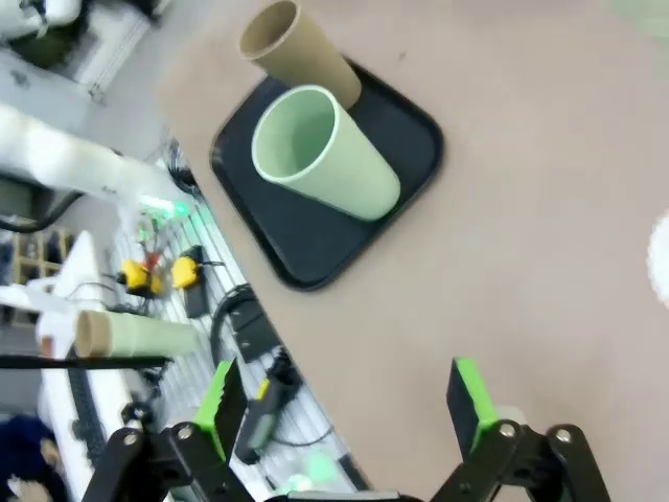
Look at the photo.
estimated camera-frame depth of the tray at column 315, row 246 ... 460 mm
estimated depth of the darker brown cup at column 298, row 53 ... 352 mm
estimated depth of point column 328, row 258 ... 447 mm
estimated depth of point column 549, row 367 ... 308 mm
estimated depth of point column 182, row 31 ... 2641 mm
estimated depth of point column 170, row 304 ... 820 mm
